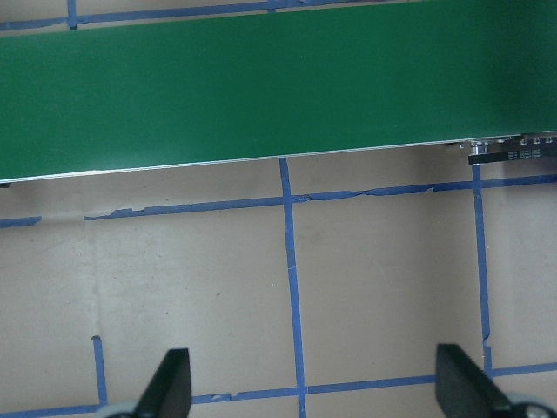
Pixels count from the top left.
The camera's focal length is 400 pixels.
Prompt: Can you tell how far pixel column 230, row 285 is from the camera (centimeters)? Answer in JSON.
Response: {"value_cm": 50.6}

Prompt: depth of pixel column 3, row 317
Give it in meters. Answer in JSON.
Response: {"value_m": 0.502}

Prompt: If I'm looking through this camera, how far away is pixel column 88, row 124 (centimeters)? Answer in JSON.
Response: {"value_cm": 42.5}

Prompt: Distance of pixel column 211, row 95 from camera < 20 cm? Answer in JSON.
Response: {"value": false}

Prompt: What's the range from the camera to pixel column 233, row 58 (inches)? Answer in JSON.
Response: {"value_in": 16.8}

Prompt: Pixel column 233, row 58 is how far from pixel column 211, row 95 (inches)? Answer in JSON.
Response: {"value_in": 1.8}

